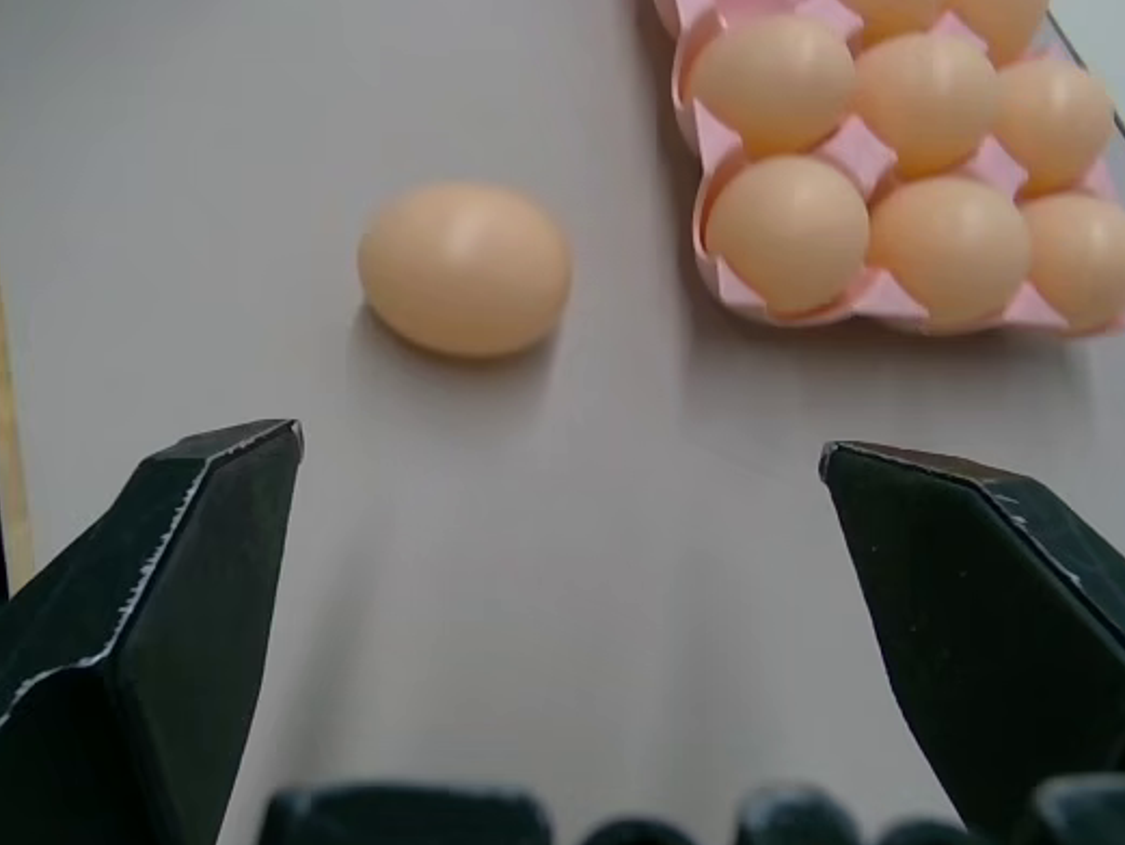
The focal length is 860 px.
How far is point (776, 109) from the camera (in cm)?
21.6
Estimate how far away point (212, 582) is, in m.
0.071
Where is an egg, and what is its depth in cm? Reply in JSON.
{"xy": [463, 264], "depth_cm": 17.9}
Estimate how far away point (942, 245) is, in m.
0.209
